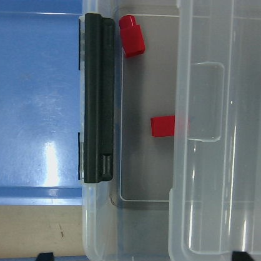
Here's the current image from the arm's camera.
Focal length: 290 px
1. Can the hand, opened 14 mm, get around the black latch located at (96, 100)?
No.
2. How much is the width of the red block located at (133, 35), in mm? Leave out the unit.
34
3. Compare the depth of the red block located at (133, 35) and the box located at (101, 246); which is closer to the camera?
box
